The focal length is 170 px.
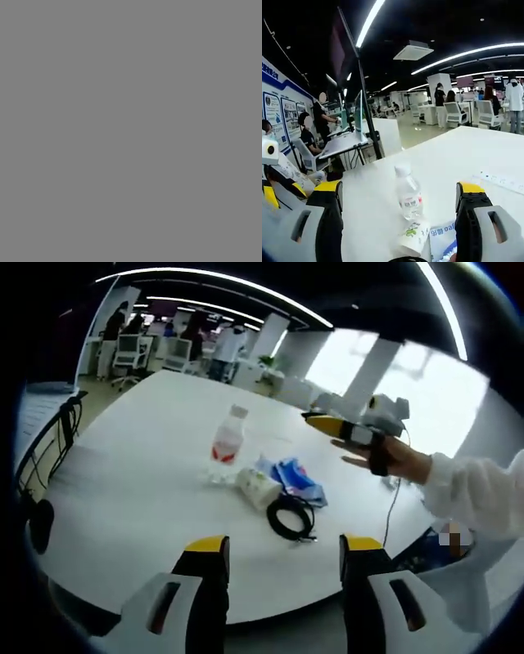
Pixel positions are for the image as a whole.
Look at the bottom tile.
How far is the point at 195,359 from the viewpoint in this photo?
2.113 metres

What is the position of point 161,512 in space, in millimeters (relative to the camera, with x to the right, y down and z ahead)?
(-203, 85, 245)

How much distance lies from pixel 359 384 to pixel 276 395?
177.3cm

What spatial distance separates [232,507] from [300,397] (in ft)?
7.181

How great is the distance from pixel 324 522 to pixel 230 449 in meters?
0.293

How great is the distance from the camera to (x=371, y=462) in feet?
0.949

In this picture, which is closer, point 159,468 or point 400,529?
point 159,468

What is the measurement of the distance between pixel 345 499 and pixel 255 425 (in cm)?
44.4

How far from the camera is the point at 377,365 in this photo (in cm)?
238.7

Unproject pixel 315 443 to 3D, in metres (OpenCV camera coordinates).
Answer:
(0.185, -0.098, 0.846)

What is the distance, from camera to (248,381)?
2965 millimetres

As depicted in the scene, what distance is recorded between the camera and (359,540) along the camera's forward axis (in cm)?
9.0

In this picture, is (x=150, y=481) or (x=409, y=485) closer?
(x=150, y=481)

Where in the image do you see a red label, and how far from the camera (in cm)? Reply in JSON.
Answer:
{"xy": [225, 441], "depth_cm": 30.4}

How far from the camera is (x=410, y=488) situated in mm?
1223

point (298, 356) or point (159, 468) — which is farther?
point (298, 356)

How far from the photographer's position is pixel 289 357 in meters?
4.834

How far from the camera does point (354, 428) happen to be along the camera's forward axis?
0.760 feet

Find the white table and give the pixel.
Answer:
[123,507]
